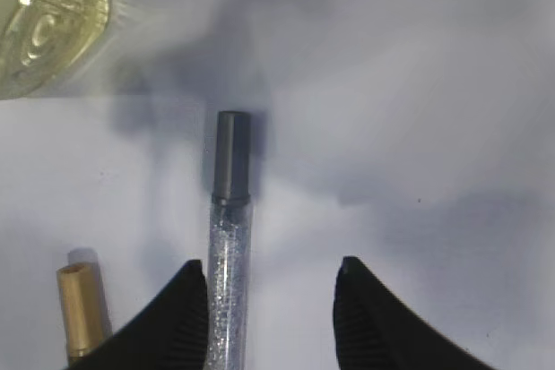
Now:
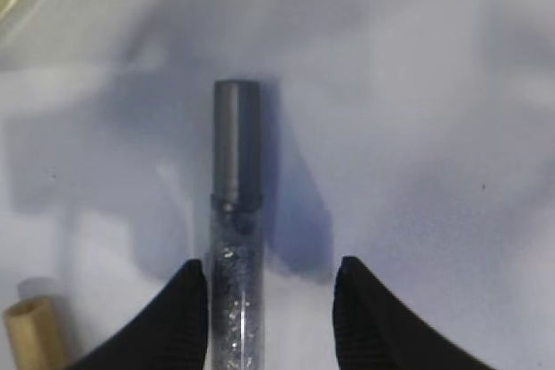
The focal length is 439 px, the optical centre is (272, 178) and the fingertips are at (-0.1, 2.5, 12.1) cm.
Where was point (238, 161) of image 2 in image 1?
[231, 169]
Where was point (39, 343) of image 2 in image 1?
[80, 294]
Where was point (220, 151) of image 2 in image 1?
[219, 161]
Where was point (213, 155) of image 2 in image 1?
[214, 163]
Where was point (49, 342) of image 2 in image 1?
[88, 294]
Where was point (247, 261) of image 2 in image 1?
[236, 243]
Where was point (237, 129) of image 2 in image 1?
[231, 145]
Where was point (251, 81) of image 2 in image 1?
[245, 113]
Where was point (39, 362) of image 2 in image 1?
[79, 309]
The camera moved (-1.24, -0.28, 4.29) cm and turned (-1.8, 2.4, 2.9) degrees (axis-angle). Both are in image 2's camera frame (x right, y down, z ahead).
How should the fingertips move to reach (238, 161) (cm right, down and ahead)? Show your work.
In image 1: (231, 169)
Lens distortion: small
Without the rotation = (231, 169) rotated by (1.8, -2.4, -2.9) degrees = (212, 158)
Disparity in x = 212 − 238 = -26 px
Pixels from centre = 212 − 272 = -60 px
Depth = (focal length × move right − pixels from centre × move ahead) ÷ disparity = (439 × (-1.24) − (-60) × 4.29) ÷ (-26) = (-544.36 − (-257.4)) ÷ (-26) = -286.96 ÷ (-26) = 11.0 cm
Right of the camera = (x − centre x) × depth ÷ focal length = (238 − 272) × 11.0 ÷ 439 = -0.9 cm
Down from the camera = (y − centre y) × depth ÷ focal length = (161 − 178) × 11.0 ÷ 439 = -0.4 cm
Offset = (right, down, depth) − fingertips = (-0.9, -0.4, 11.0) − (-0.1, 2.5, 12.1) = (-0.8, -2.9, -1.1) cm
Would the fingertips close on that exact spot? no
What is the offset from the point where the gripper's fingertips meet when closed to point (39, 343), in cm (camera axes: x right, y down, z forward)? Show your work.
In image 1: (80, 294)
Lens distortion: small
Without the rotation = (80, 294) rotated by (1.8, -2.4, -2.9) degrees = (65, 292)
Disparity in y = 292 − 343 = -51 px
Pixels from centre = 292 − 178 = 114 px
Depth = (focal length × move down − pixels from centre × move ahead) ÷ disparity = (439 × (-0.28) − 114 × 4.29) ÷ (-51) = (-122.92 − 489.06) ÷ (-51) = -611.98 ÷ (-51) = 12.0 cm
Right of the camera = (x − centre x) × depth ÷ focal length = (39 − 272) × 12.0 ÷ 439 = -6.4 cm
Down from the camera = (y − centre y) × depth ÷ focal length = (343 − 178) × 12.0 ÷ 439 = 4.5 cm
Offset = (right, down, depth) − fingertips = (-6.4, 4.5, 12.0) − (-0.1, 2.5, 12.1) = (-6.3, 2.0, -0.1) cm
Would the fingertips close on that exact spot? no
